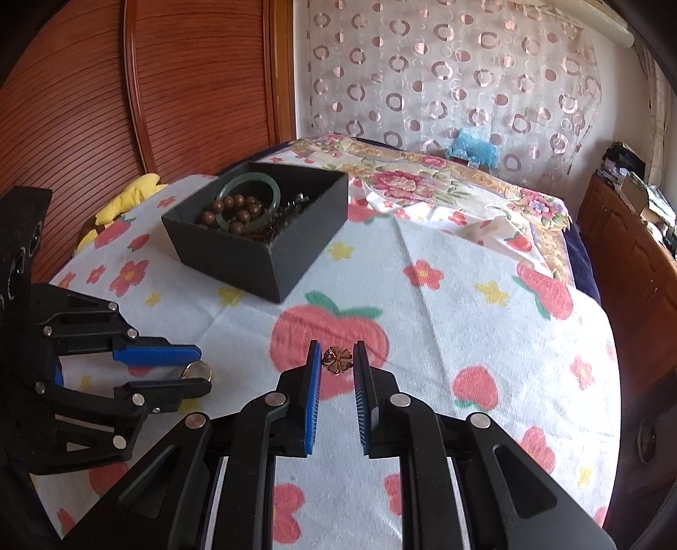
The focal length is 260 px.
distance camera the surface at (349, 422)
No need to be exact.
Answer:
13 centimetres, roughly.
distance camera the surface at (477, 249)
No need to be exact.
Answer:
24 centimetres, roughly.
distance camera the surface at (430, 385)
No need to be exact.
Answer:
15 centimetres, roughly.
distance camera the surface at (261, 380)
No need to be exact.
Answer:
15 centimetres, roughly.
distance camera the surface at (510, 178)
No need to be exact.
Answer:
148 centimetres, roughly.
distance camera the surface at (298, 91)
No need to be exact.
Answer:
177 centimetres, roughly.
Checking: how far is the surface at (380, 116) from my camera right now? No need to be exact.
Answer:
It's 169 centimetres away.
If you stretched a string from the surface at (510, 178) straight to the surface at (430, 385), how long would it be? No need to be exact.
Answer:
Roughly 199 centimetres.
